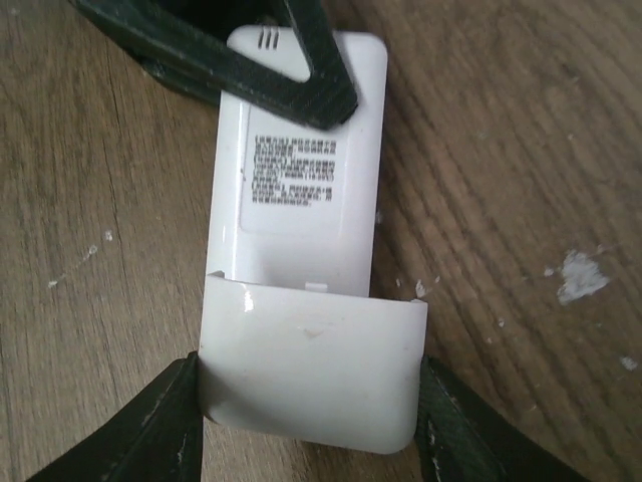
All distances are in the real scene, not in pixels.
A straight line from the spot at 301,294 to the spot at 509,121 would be 13.0 centimeters long.
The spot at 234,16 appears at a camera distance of 14.7 centimeters.
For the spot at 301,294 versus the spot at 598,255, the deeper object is the spot at 598,255.
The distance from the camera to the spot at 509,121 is 16.4 centimeters.
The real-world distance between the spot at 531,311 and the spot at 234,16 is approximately 15.6 centimeters.
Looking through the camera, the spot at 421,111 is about 16.8 centimeters away.
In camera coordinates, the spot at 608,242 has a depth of 14.7 centimeters.
